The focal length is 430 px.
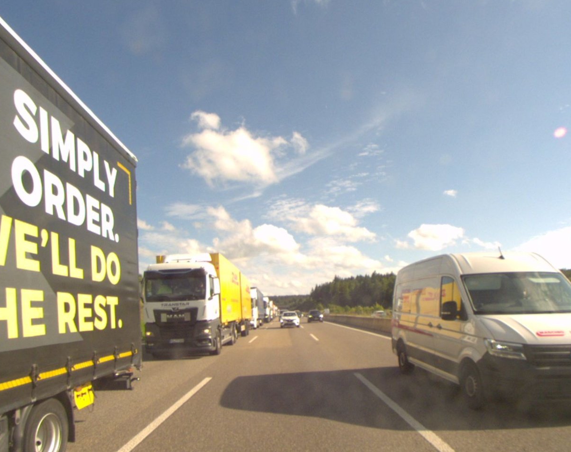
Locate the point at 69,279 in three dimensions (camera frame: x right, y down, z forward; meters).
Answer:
(-2.25, 0.56, 4.43)

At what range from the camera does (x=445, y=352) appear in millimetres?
7073

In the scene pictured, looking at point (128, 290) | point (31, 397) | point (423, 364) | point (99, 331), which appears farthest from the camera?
point (423, 364)

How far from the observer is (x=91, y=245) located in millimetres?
5088

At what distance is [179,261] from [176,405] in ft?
30.7

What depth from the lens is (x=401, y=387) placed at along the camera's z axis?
28.3ft

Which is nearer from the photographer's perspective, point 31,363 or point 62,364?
point 31,363

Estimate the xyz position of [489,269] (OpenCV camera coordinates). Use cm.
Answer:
(404, 88, 856)

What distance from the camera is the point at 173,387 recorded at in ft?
31.0

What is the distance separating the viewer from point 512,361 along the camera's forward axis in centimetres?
642

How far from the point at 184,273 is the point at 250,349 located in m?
5.41

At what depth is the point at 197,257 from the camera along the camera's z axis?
55.8 feet

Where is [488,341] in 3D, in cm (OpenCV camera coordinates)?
(320, 181, 656)

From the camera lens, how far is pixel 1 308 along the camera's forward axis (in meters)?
3.32

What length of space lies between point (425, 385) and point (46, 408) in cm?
743

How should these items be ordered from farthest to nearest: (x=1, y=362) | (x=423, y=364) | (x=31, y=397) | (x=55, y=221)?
1. (x=423, y=364)
2. (x=55, y=221)
3. (x=31, y=397)
4. (x=1, y=362)

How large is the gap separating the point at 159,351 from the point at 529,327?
1164 centimetres

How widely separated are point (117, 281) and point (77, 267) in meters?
1.13

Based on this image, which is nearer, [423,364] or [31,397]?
[31,397]

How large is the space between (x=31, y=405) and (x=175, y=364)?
1101cm

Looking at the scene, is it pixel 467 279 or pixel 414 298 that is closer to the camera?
pixel 467 279

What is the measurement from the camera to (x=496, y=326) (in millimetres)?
6982

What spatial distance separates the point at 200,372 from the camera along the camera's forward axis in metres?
11.8
